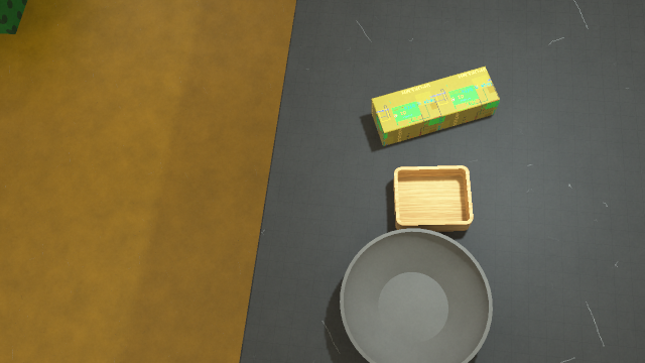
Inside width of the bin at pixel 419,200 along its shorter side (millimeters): 58 millimetres
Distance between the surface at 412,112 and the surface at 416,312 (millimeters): 211 millimetres
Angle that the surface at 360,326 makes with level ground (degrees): 43 deg
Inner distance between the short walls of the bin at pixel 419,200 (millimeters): 71 millimetres
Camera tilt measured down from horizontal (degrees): 68 deg
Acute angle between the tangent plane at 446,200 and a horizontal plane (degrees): 0 deg
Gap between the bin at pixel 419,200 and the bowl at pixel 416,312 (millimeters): 11 millimetres
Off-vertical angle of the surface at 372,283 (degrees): 55 deg
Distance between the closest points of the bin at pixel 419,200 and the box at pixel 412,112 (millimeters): 38 millimetres
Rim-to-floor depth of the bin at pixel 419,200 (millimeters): 21 millimetres
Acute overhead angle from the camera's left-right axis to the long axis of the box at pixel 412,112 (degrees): 16 deg
